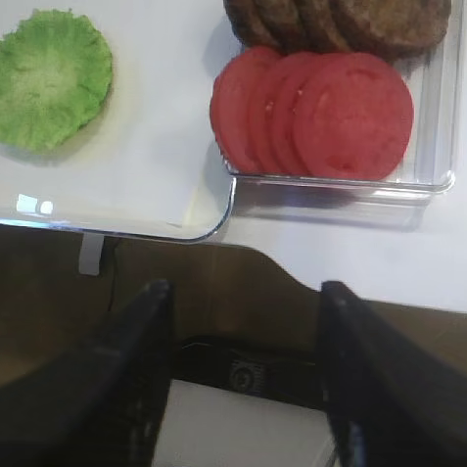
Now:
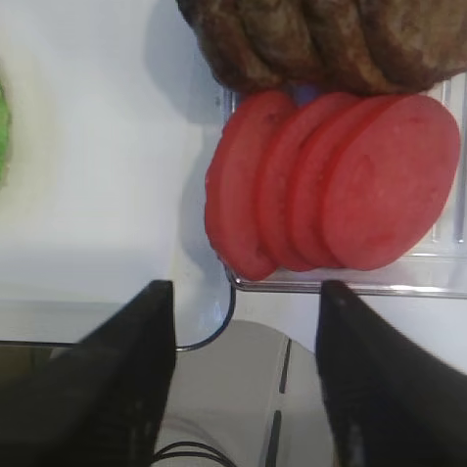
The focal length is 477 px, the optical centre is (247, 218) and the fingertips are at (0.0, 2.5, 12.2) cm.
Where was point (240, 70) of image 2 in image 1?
[248, 25]
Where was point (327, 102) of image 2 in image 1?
[306, 55]
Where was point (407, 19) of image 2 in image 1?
[359, 0]
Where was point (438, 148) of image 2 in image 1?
[391, 102]
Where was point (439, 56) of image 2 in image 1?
[385, 30]
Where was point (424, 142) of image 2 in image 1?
[378, 92]
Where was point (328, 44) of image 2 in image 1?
[308, 17]
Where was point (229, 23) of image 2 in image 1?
out of view
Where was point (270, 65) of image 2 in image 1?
[271, 30]
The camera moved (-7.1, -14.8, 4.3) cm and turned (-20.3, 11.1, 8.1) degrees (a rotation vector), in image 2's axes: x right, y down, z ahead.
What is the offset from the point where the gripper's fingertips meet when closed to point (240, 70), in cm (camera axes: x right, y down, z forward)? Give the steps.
In image 1: (248, 25)
Lens distortion: small
With the camera's turn undone = (248, 25) rotated by (20.3, -11.1, -8.1) degrees = (92, -216)
Shift in y = -216 − 70 = -286 px
Pixels from centre = -216 − 218 = -434 px
Depth = (focal length × move down − pixels from centre × move ahead) ÷ shift = (477 × (-14.8) − (-434) × 4.3) ÷ (-286) = (-7059.6 − (-1866.2)) ÷ (-286) = -5193.4 ÷ (-286) = 18.2 cm
Right of the camera = (x − centre x) × depth ÷ focal length = (240 − 247) × 18.2 ÷ 477 = -0.3 cm
Down from the camera = (y − centre y) × depth ÷ focal length = (70 − 218) × 18.2 ÷ 477 = -5.6 cm
Offset = (right, down, depth) − fingertips = (-0.3, -5.6, 18.2) − (0.0, 2.5, 12.2) = (-0.3, -8.1, 6.0) cm
Is that point where the fingertips would close? no
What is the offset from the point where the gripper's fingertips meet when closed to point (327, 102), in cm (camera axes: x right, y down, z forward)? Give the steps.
In image 1: (306, 55)
Lens distortion: small
With the camera's turn undone = (306, 55) rotated by (20.3, -11.1, -8.1) degrees = (173, -172)
Shift in y = -172 − 102 = -274 px
Pixels from centre = -172 − 218 = -390 px
Depth = (focal length × move down − pixels from centre × move ahead) ÷ shift = (477 × (-14.8) − (-390) × 4.3) ÷ (-274) = (-7059.6 − (-1677)) ÷ (-274) = -5382.6 ÷ (-274) = 19.6 cm
Right of the camera = (x − centre x) × depth ÷ focal length = (327 − 247) × 19.6 ÷ 477 = 3.3 cm
Down from the camera = (y − centre y) × depth ÷ focal length = (102 − 218) × 19.6 ÷ 477 = -4.8 cm
Offset = (right, down, depth) − fingertips = (3.3, -4.8, 19.6) − (0.0, 2.5, 12.2) = (3.3, -7.3, 7.4) cm
Is that point where the fingertips would close? no
